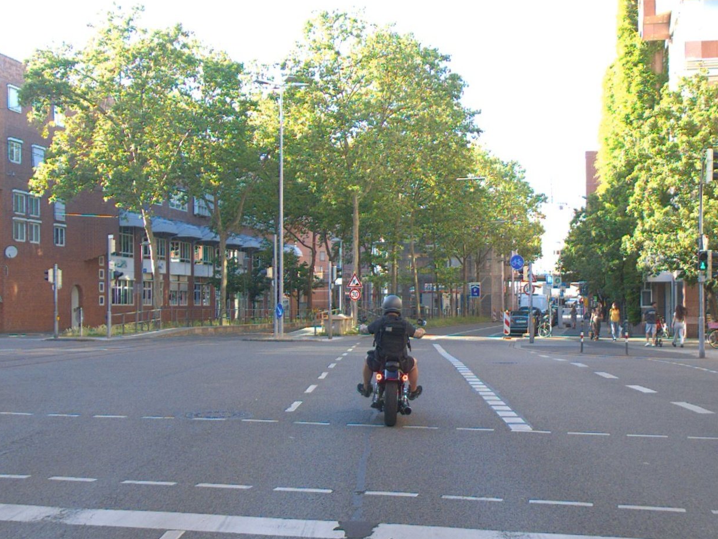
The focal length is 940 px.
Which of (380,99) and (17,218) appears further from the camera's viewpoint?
(17,218)

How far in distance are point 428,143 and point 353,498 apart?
44.3m

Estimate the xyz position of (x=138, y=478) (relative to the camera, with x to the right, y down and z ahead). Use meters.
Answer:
(-1.93, 1.76, 8.42)

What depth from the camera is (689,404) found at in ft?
46.3

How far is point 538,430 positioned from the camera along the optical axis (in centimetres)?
1142

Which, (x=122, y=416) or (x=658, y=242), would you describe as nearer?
(x=122, y=416)

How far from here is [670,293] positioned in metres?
50.6

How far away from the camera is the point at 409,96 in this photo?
51.3 meters

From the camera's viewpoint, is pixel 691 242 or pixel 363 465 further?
pixel 691 242

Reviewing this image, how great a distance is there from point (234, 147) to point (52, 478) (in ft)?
151

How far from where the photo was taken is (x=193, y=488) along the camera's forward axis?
7879 mm

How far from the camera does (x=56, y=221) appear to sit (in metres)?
70.4

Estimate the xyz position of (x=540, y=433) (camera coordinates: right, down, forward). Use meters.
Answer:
(2.16, 1.87, 11.14)

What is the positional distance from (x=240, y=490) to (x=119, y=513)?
113 cm

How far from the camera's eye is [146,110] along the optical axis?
50.8m

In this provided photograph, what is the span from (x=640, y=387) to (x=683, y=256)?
810 inches

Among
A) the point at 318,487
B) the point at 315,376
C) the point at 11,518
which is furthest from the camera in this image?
the point at 315,376

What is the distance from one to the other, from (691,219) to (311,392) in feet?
73.9

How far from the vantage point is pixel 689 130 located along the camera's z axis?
3802 cm

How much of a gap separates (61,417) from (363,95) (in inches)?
1474

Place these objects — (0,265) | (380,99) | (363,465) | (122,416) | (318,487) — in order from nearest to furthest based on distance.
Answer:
(318,487) → (363,465) → (122,416) → (380,99) → (0,265)

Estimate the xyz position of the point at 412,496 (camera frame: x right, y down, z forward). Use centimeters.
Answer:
(43, 172, 748)

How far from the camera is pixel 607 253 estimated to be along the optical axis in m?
40.4
